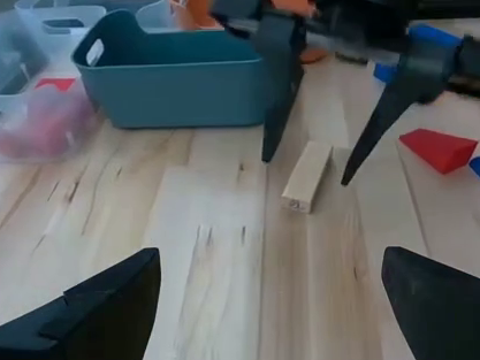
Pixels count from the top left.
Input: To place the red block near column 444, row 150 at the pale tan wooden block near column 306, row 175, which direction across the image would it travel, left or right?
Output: left
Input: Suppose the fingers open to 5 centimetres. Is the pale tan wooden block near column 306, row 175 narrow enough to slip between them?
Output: yes
